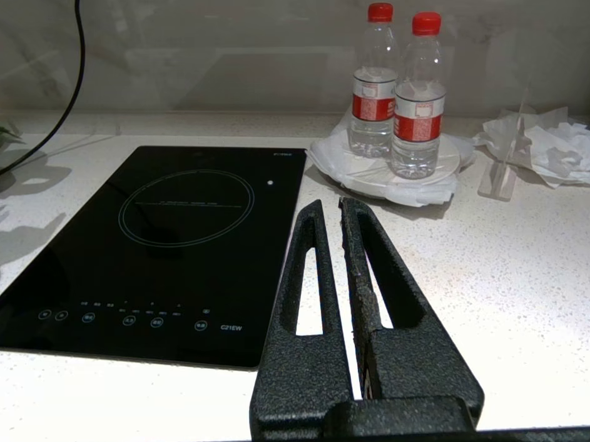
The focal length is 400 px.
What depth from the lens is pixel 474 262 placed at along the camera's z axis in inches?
17.83

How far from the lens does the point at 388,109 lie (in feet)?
1.823

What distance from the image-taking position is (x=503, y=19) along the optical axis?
1.901ft

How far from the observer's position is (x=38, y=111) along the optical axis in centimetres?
77.1

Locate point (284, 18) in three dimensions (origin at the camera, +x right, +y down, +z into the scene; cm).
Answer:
(-1.6, -31.2, 62.0)

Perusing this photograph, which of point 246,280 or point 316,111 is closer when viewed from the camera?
point 246,280

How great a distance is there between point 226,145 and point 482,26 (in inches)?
17.43

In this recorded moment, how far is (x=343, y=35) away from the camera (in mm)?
624

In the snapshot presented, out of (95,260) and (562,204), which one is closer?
(95,260)

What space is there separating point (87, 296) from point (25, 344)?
0.229 feet

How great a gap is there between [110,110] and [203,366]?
1.891 ft

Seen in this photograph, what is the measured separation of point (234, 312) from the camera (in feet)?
1.337

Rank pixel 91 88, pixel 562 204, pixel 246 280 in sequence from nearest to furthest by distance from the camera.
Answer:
pixel 246 280 → pixel 562 204 → pixel 91 88

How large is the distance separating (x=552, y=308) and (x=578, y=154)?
0.975 feet

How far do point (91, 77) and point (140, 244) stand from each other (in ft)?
1.301

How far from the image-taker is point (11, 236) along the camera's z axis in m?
0.534

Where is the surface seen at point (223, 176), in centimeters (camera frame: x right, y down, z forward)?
(-11.1, -6.8, 62.1)

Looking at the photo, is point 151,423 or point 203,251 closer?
point 151,423

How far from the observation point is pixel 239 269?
0.456 m

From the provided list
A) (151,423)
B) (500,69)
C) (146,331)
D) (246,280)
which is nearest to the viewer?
(151,423)

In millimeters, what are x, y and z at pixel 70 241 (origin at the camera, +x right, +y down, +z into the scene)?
(-284, 25, 513)

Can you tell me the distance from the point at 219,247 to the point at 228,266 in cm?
3.9

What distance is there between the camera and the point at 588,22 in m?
0.568
